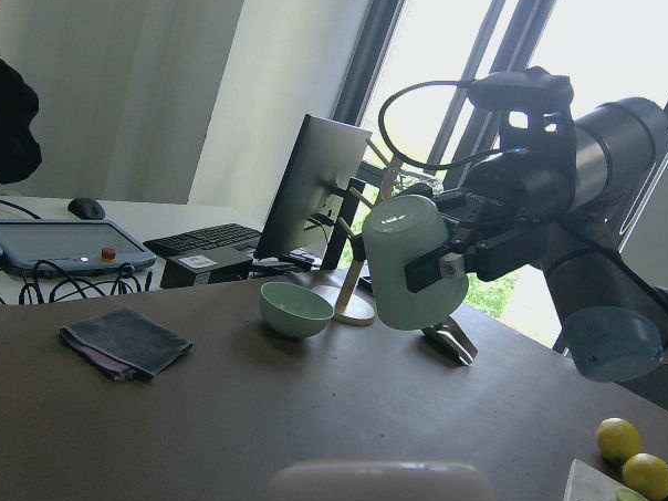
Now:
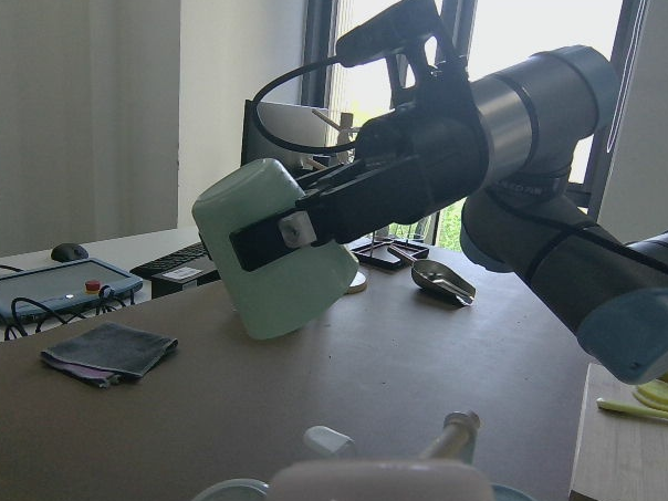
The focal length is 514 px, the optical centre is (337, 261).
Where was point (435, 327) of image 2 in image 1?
[434, 384]
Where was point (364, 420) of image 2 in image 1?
hidden
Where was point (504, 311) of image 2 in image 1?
[500, 379]
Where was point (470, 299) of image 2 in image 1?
[470, 359]
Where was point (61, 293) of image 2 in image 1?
[76, 254]
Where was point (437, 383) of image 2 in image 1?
[431, 446]
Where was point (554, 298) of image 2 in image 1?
moved
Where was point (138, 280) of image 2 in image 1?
[152, 256]
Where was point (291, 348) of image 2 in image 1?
[298, 376]
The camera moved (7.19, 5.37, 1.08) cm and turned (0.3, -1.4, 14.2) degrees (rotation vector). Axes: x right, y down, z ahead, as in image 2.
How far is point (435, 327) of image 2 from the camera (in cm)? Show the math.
In image 1: (434, 384)
Lens distortion: small
With the camera's turn undone = (434, 384) rotated by (-0.3, 1.4, -14.2) degrees = (475, 358)
Shift in x = 475 - 435 = 40 px
Pixels from centre = 475 - 337 = 138 px
Depth = (focal length * move right - pixels from centre * move ahead) / shift = (514 * 7.19 - 138 * 1.08) / 40 = (3695.66 - 149.04) / 40 = 3546.62 / 40 = 88.7 cm
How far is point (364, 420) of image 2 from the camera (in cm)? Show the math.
In image 1: hidden, so can't triangulate
Depth by eye ~ 59.0 cm
